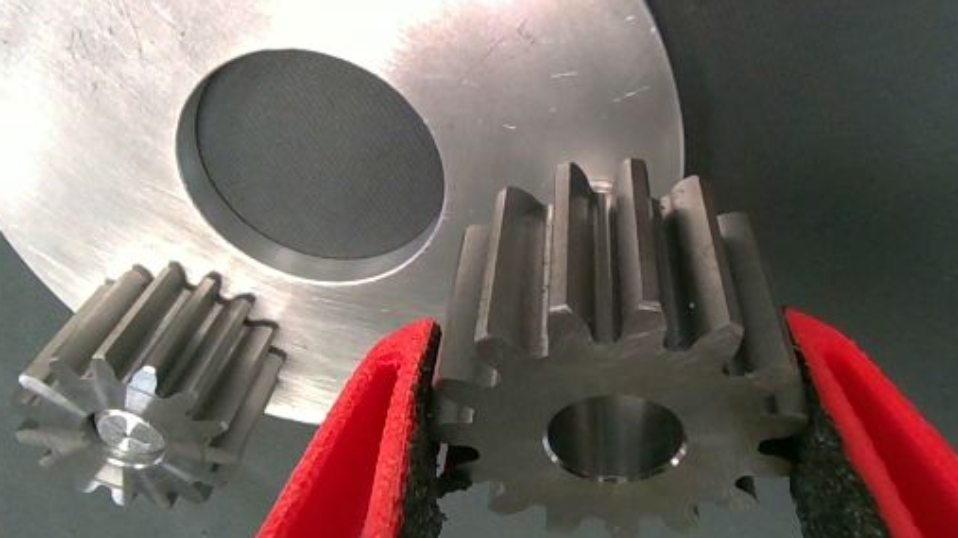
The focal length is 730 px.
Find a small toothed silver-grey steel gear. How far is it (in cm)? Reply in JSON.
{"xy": [144, 399], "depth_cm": 12.7}
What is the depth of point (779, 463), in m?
0.08
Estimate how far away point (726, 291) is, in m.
0.08
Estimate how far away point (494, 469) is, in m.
0.08
